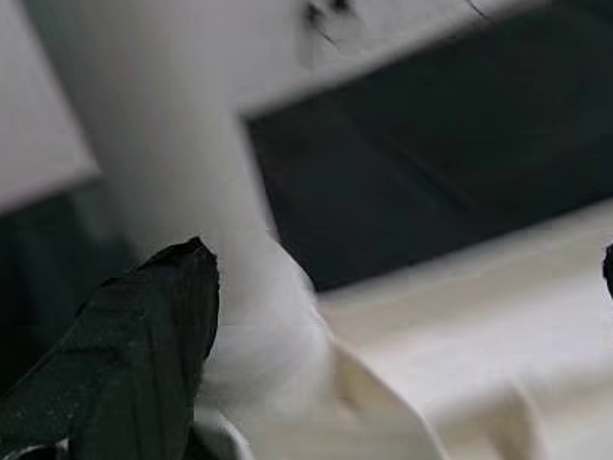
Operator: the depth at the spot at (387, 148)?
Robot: 14.9in.
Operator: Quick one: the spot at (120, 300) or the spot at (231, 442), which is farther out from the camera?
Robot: The spot at (231, 442).
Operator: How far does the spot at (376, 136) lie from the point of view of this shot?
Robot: 15.3in.
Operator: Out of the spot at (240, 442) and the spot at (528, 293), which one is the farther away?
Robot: The spot at (528, 293).
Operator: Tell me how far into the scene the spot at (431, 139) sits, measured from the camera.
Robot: 14.9in.
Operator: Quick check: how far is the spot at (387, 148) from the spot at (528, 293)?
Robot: 5.7in.
